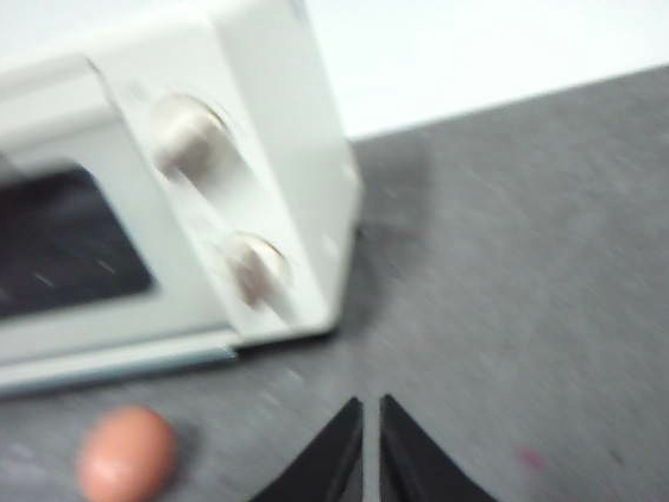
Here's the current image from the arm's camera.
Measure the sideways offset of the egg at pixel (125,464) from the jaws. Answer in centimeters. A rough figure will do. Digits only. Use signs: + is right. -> -13
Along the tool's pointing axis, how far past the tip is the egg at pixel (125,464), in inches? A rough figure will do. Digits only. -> 5
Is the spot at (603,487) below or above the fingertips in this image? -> below
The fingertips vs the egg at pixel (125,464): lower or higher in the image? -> higher
